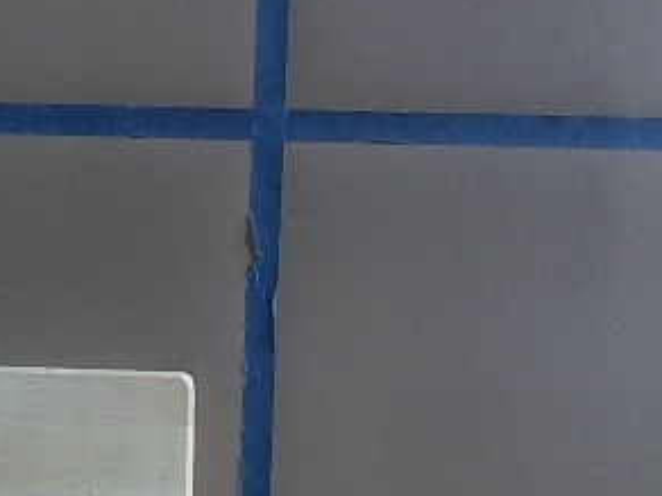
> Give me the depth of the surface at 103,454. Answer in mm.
The depth is 314 millimeters.
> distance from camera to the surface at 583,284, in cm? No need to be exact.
Close to 34 centimeters.
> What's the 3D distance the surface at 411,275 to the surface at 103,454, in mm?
Roughly 111 millimeters in a straight line.
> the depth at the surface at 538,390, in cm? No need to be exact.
It's roughly 33 centimeters from the lens.
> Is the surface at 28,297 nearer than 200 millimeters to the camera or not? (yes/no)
no
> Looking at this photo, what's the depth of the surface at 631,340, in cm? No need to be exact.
Its depth is about 34 centimeters.
